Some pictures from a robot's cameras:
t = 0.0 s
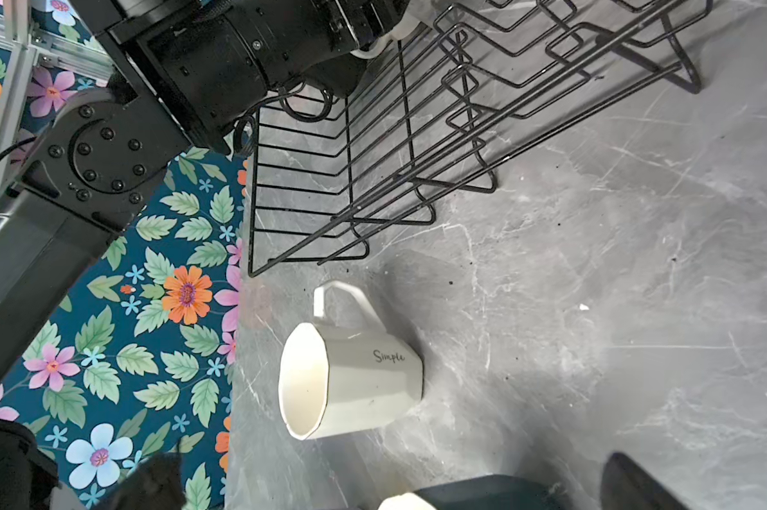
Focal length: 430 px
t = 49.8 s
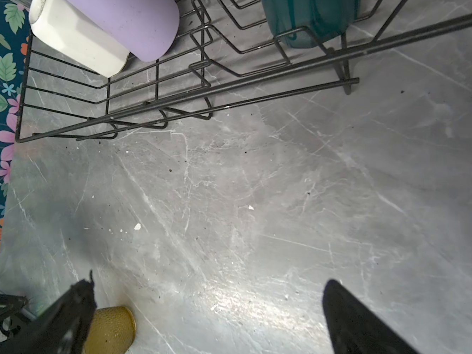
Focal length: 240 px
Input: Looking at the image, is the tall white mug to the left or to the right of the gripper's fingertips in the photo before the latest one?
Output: Left
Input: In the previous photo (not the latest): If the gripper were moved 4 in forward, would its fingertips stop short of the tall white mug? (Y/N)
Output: Y
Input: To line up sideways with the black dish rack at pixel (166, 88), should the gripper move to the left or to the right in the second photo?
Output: Left
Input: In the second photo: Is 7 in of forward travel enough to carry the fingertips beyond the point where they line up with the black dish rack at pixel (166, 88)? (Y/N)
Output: N
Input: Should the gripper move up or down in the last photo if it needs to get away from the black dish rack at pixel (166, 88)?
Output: Down
